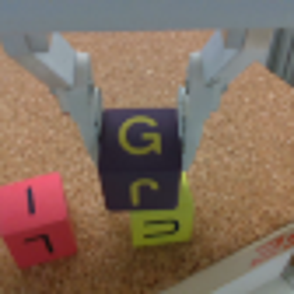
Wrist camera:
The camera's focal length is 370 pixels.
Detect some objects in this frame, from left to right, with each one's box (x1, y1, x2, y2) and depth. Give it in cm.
1. red block: [0, 172, 77, 270]; 20.0 cm
2. yellow block: [130, 172, 192, 245]; 20.6 cm

